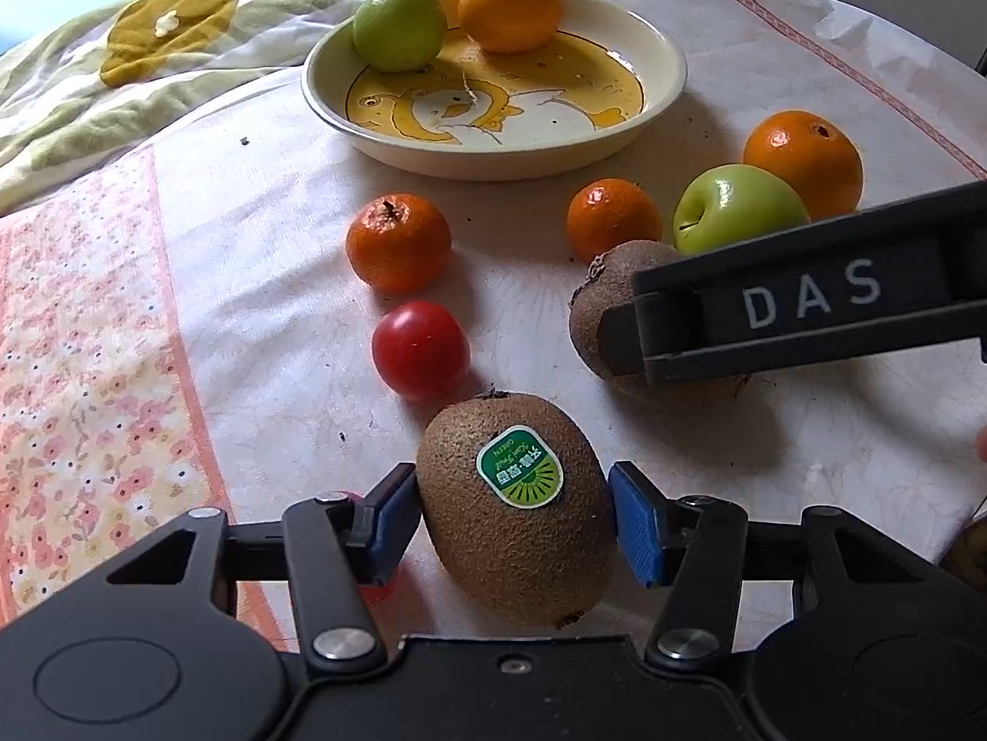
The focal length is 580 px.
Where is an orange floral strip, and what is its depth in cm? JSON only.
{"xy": [58, 350], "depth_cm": 20.8}
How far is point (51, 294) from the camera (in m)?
0.23
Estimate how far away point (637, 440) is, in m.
0.19
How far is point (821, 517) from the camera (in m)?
0.09
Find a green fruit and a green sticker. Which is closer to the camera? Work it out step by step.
Green fruit: at (399, 28), depth ≈ 28.1 cm
Green sticker: at (521, 468), depth ≈ 13.1 cm
Compare the depths: 13.1 < 28.1
Closer: green sticker
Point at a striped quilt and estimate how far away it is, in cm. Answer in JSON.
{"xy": [136, 37], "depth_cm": 71.0}
